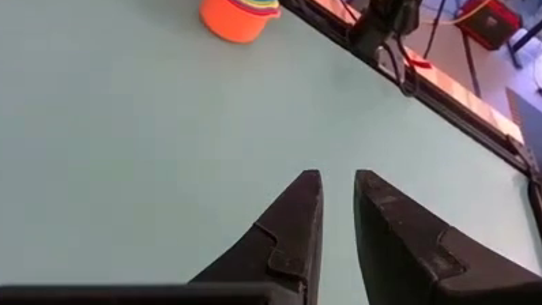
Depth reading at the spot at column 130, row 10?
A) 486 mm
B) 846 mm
A) 486 mm

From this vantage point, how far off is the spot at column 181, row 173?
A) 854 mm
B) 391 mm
B) 391 mm

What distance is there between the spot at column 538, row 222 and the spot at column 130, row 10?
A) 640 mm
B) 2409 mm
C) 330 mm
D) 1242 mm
A) 640 mm

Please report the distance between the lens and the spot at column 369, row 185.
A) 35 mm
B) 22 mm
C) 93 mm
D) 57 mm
C) 93 mm

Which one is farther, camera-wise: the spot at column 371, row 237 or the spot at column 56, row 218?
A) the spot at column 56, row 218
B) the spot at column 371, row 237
A) the spot at column 56, row 218

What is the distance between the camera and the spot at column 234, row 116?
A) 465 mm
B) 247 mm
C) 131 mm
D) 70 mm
A) 465 mm

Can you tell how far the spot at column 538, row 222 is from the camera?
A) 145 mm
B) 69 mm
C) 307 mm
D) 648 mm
D) 648 mm

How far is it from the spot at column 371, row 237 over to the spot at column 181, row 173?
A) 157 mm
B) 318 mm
B) 318 mm

